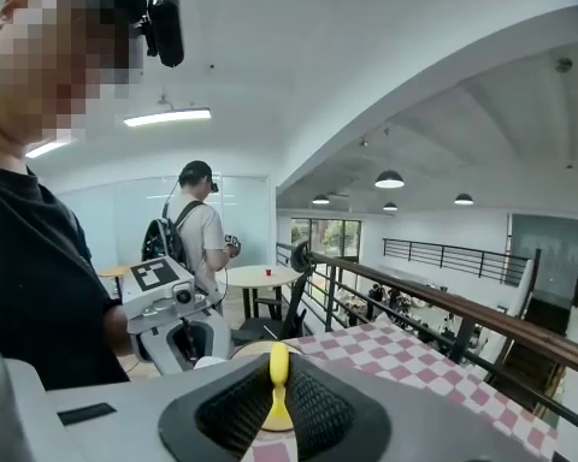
**Question:** The surface at 361,167 or the yellow brush handle near 278,380, which one's closer?
**Answer:** the yellow brush handle near 278,380

**Question:** Measure how much further back the surface at 387,227 is relative to the surface at 183,154.
**Answer:** 338cm

**Question:** Does the surface at 371,153 appear deeper in the image than the surface at 198,147? (yes/no)
**Answer:** yes

**Question:** Of the surface at 299,413 and the surface at 245,197, which sits deeper in the scene?
**Answer:** the surface at 245,197

